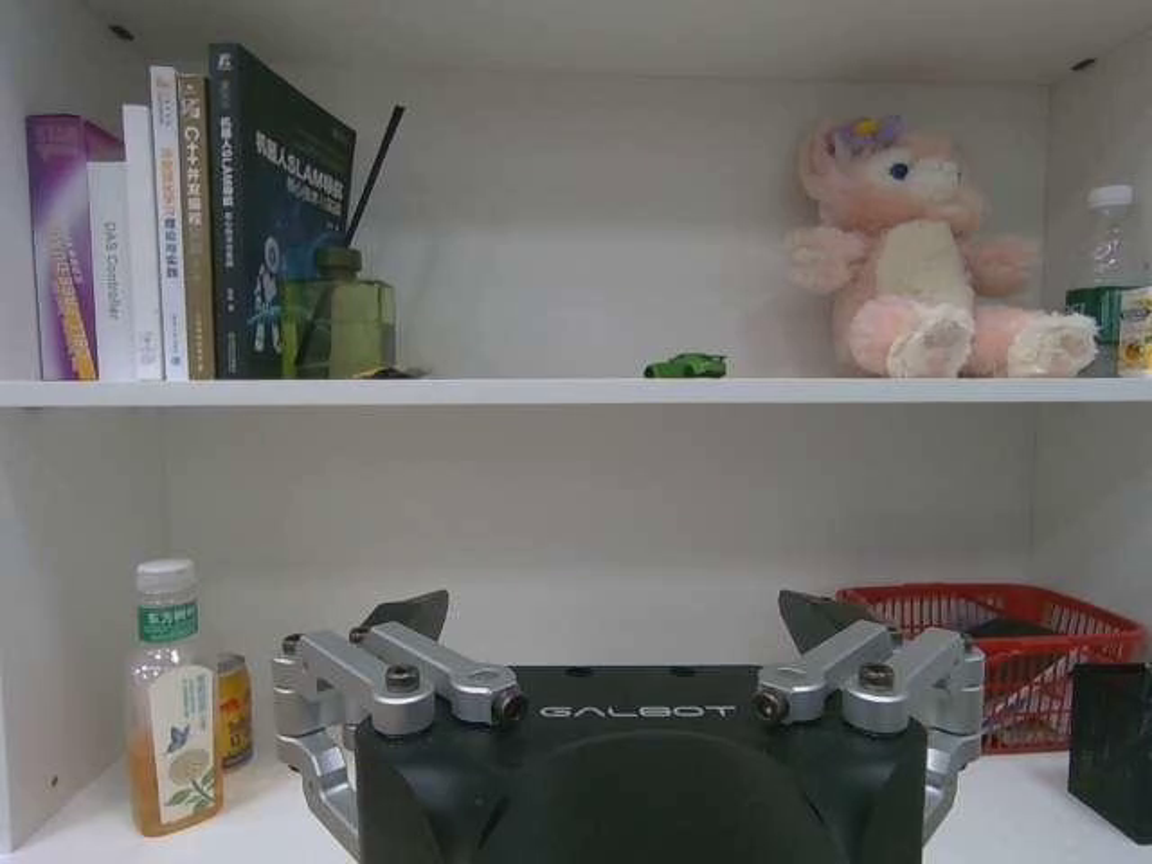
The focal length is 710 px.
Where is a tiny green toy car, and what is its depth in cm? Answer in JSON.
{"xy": [686, 364], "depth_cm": 62.8}
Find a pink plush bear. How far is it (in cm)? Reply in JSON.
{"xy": [902, 261], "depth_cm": 66.4}
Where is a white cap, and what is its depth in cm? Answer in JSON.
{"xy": [170, 575], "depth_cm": 54.5}
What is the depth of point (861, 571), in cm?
80.7
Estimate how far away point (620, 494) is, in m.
0.780
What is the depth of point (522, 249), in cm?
75.4
